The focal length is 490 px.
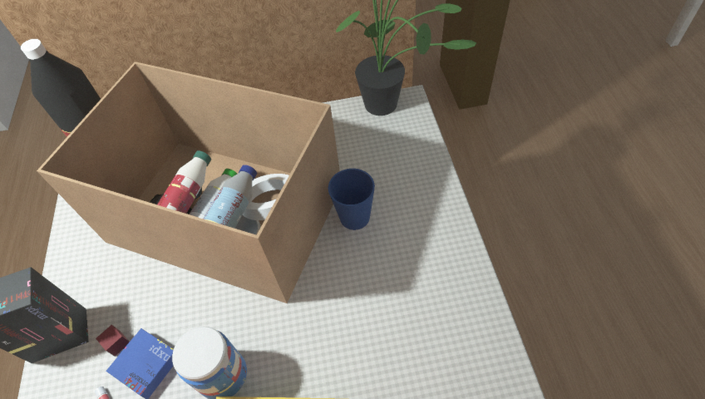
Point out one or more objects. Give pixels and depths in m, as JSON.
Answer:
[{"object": "bottle", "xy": [232, 199], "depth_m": 0.825}, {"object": "block", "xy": [112, 340], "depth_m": 0.788}, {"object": "box", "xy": [142, 363], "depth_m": 0.767}]

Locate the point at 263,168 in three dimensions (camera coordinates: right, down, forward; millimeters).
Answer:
(-182, -64, 1005)

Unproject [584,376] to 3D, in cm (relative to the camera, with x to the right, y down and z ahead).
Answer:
(68.7, 52.2, 145.8)

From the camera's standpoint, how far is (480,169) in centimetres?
191.6

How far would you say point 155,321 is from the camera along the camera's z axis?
0.834 meters

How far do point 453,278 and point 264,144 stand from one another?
0.428m

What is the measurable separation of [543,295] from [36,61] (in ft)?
4.897

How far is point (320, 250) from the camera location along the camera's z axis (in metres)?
0.891

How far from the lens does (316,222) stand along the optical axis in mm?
875

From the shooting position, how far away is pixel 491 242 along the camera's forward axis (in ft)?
5.679

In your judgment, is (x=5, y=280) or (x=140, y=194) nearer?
(x=5, y=280)

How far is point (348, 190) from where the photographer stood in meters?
0.906

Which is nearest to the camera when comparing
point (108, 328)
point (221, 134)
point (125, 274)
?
point (108, 328)

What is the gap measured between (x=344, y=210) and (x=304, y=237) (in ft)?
0.267

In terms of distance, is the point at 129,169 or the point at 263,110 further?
the point at 129,169

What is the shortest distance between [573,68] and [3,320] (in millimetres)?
2238

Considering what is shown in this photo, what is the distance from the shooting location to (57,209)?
983 millimetres

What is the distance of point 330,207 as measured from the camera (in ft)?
3.063
